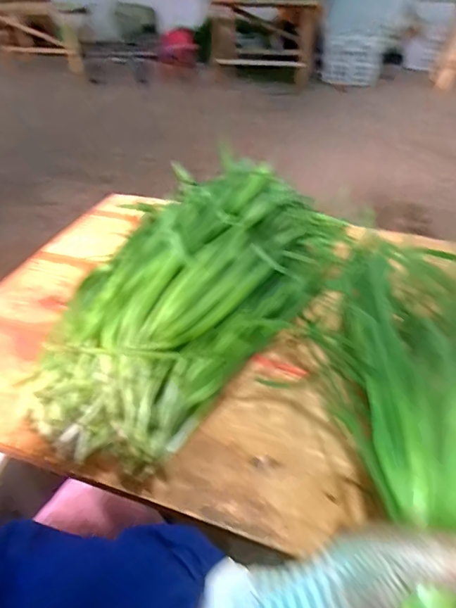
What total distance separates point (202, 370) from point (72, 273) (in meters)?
0.287

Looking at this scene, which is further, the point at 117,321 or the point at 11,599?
the point at 117,321

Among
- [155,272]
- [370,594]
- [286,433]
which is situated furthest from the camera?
[155,272]

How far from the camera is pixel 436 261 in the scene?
55.9cm

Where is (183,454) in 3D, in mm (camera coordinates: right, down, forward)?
(-36, 122, 356)

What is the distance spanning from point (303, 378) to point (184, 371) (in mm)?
114

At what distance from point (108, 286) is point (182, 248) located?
0.279 ft

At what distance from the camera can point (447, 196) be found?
2348 millimetres

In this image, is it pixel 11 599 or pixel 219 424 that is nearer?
pixel 11 599

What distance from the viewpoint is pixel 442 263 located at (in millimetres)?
558

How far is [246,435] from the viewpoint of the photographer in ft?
1.205

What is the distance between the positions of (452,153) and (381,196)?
434 mm

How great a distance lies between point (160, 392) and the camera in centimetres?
35.2

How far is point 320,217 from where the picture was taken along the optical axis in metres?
0.600

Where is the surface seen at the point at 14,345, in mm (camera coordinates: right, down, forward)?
(-228, 44, 469)

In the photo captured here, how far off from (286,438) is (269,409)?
0.102 feet

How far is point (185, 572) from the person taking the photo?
0.777ft

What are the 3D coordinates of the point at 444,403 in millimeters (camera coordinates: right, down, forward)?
(141, 65, 286)

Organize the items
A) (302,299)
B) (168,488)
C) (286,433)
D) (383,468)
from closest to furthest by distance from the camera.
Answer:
1. (383,468)
2. (168,488)
3. (286,433)
4. (302,299)

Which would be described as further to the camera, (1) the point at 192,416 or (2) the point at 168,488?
(1) the point at 192,416

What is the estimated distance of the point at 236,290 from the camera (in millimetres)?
429

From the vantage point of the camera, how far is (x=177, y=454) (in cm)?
35.5

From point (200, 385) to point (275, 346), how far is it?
9.8 cm
